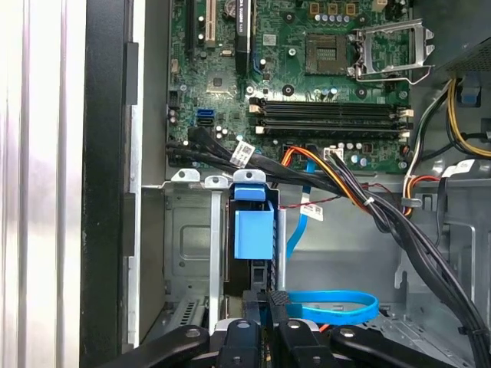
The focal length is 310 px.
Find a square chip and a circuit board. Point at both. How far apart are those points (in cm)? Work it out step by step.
Square chip: at (326, 57), depth ≈ 30.7 cm
Circuit board: at (288, 27), depth ≈ 30.7 cm
Difference across the image ≈ 4.9 cm
Depth difference = 30.7 - 30.7 = 0.0 cm
Total distance = √(difference across the image² + depth difference²) = √(4.9² + 0.0²) = 4.9 cm
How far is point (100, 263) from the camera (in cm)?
14.6
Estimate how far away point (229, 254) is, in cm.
16.9
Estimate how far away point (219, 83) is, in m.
0.304
